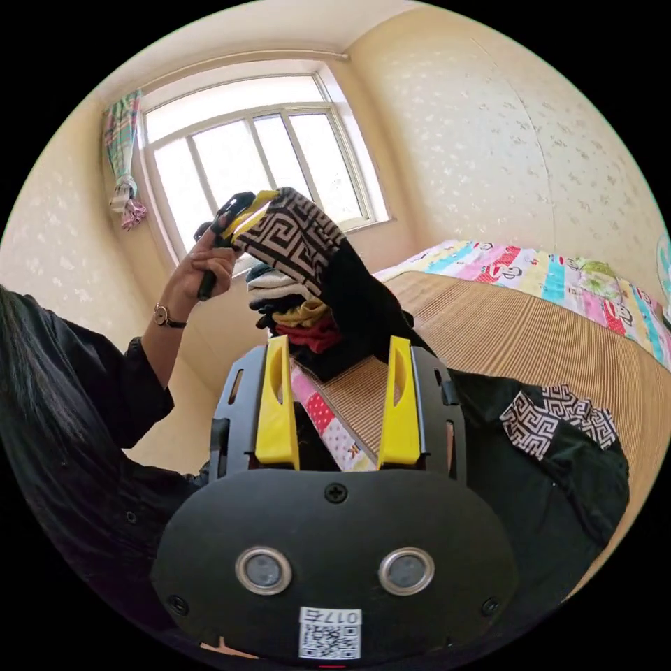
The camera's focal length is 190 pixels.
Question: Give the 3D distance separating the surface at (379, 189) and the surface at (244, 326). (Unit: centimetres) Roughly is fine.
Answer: 204

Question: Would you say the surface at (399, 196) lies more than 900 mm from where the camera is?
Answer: yes

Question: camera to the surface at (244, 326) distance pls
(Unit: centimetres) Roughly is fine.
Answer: 174

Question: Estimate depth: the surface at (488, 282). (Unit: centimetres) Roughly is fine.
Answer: 88

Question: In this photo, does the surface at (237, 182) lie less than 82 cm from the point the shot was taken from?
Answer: no

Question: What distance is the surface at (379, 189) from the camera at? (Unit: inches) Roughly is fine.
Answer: 68

